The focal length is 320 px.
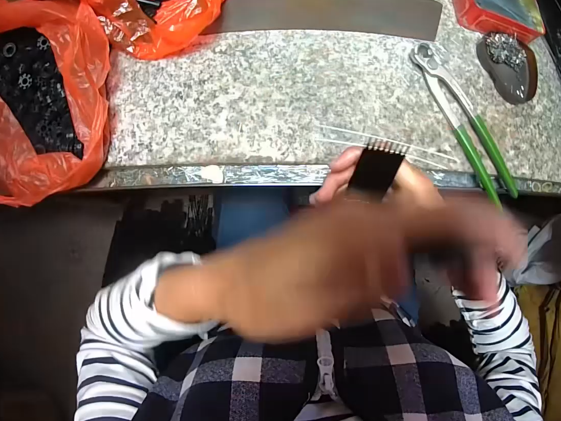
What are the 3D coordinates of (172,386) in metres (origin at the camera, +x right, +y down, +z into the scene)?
(-0.085, 0.136, 0.207)

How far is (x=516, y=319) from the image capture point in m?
0.262

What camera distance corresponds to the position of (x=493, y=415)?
5.75 inches

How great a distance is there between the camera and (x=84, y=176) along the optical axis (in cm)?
28.6

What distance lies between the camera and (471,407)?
0.529 ft

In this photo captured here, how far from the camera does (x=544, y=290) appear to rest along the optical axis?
32.49 inches

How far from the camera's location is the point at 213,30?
0.967 feet

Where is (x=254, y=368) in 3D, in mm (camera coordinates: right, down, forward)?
(-18, 110, 200)

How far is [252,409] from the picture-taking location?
17.0 centimetres

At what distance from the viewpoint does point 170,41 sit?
0.923 ft

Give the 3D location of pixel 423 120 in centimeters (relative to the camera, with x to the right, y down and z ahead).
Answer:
(15.1, -9.6, 29.9)

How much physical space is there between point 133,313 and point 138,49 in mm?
272

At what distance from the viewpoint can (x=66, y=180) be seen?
273mm

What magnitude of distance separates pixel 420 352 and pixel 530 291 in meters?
1.057
